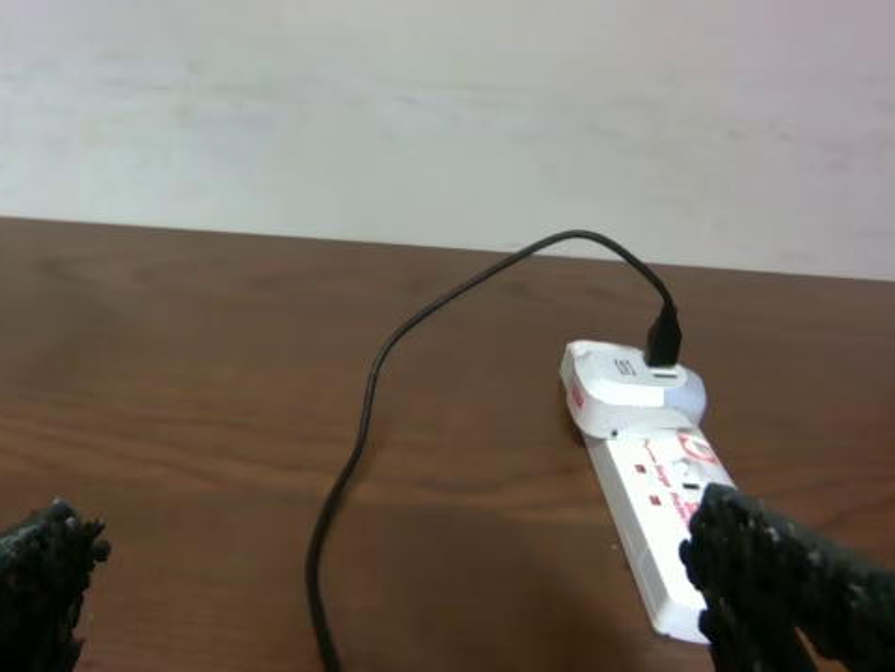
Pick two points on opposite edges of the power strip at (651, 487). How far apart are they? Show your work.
Real size ≈ 6.4 cm
Edges: (609, 504), (719, 462)
Size in the image = √((719 - 609)² + (504 - 462)²) = 118 px
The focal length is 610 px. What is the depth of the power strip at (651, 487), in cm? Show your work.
Depth = focal length × real size / size in the image = 610 × 6.4 / 118 = 33.1 cm
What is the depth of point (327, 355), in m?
0.436
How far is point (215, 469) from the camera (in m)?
0.336
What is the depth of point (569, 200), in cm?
58.2
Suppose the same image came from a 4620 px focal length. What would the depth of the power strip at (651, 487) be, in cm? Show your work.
Depth = focal length × real size / size in the image = 4620 × 6.4 / 118 = 250.6 cm
